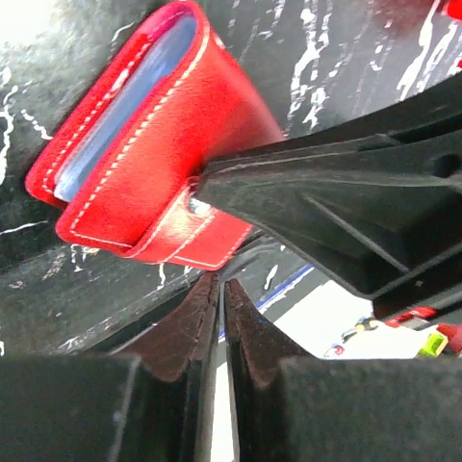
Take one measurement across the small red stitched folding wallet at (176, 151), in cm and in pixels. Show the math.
True span ≈ 7.8 cm
Endpoints: (101, 247), (241, 69)
Apparent span = sqrt((241 - 101)^2 + (247 - 69)^2) = 226 px
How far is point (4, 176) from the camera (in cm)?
11.7
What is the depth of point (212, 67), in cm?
12.9
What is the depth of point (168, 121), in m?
0.130
